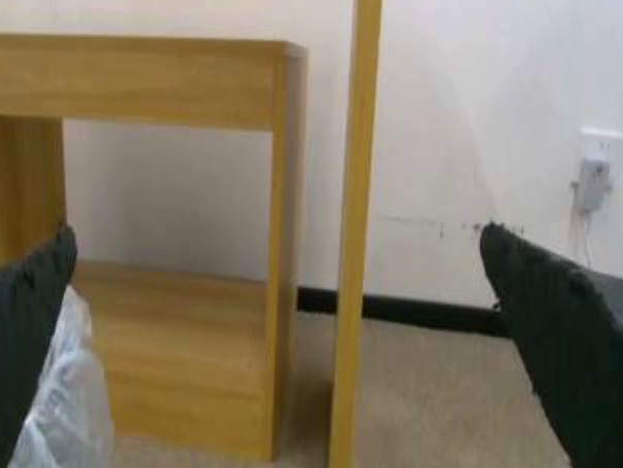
Along the camera's viewing axis, the surface at <451, 12> is 113.0 centimetres out.
Along the camera's viewing axis, the surface at <206, 207> is 121.8 centimetres out.
Along the camera's viewing axis, the surface at <10, 326> is 8.6 centimetres out.
Along the camera's viewing axis, the surface at <109, 0> is 112.7 centimetres out.
Along the camera's viewing axis, the surface at <271, 418> is 75.8 centimetres out.
Along the camera's viewing axis, the surface at <406, 159> is 119.8 centimetres out.
From the viewpoint of this photo, the surface at <237, 306> is 100.2 centimetres away.
